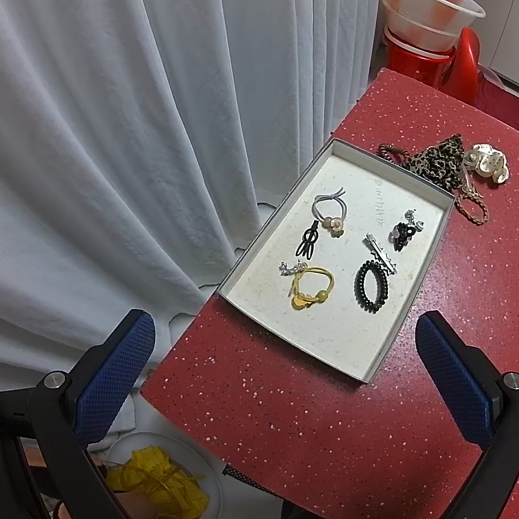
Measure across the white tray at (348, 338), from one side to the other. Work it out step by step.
Real span ≈ 21.8 cm
Edge pixels: (273, 214), (415, 293)
Apparent span = √((415 − 273)² + (293 − 214)²) = 162 px
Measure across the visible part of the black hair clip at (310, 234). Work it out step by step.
Real span ≈ 5.3 cm
Edge pixels: (303, 256), (315, 219)
Apparent span = √((315 − 303)² + (256 − 219)²) = 39 px
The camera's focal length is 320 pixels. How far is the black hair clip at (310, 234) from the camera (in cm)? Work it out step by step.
Distance = focal length × real span ÷ apparent span = 320 × 5.3 ÷ 39 = 43.5 cm
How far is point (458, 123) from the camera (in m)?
0.55
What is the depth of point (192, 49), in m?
0.42
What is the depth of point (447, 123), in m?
0.54
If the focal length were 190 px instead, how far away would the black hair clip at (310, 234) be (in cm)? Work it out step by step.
Distance = focal length × real span ÷ apparent span = 190 × 5.3 ÷ 39 = 25.8 cm
